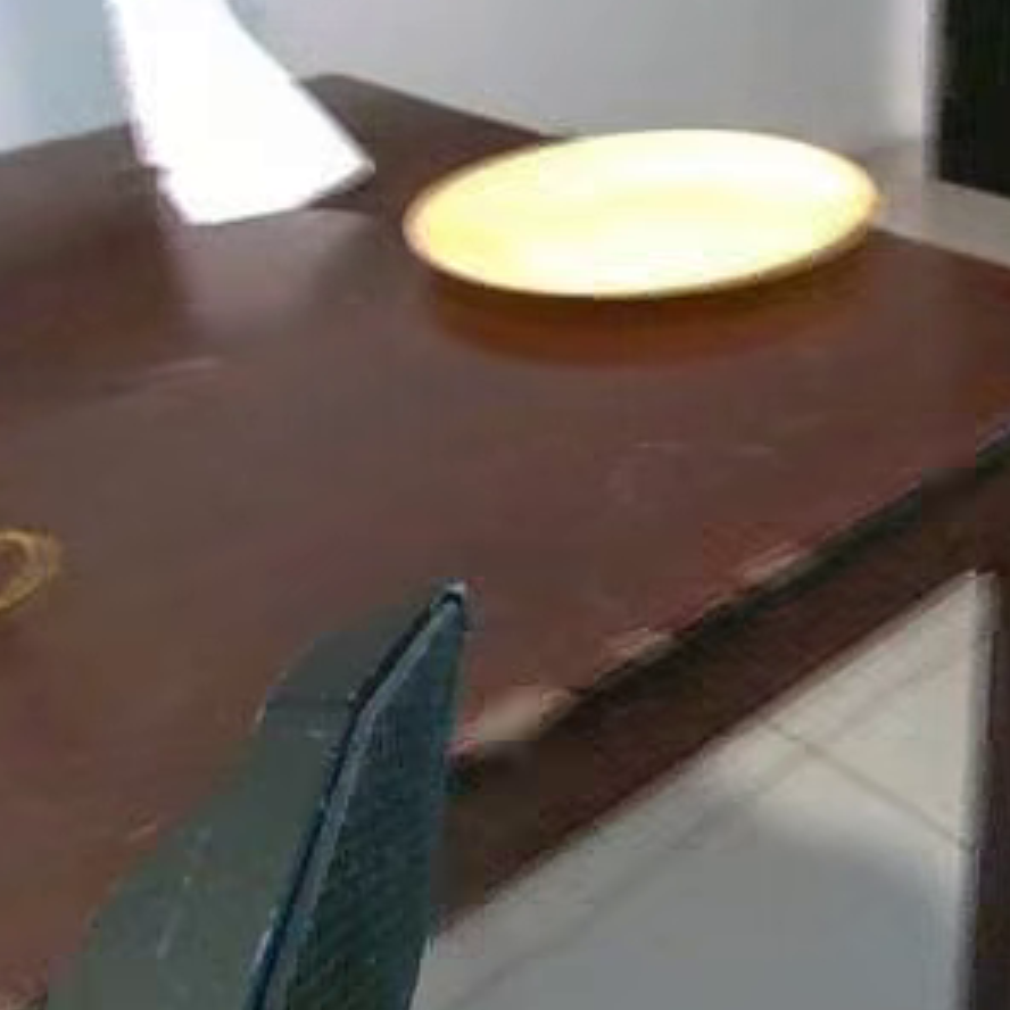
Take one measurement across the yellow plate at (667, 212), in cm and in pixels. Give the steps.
Actual span ≈ 21.3 cm
Edge pixels: (407, 226), (873, 202)
Apparent span = √((873 − 407)² + (226 − 202)²) = 467 px
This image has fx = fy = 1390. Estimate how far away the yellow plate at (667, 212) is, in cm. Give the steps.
Depth = focal length × actual span / apparent span = 1390 × 21.3 / 467 = 63.4 cm
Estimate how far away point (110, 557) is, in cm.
41.7
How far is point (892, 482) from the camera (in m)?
0.447
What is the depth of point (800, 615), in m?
0.420
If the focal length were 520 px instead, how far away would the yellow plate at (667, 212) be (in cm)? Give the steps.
Depth = focal length × actual span / apparent span = 520 × 21.3 / 467 = 23.7 cm
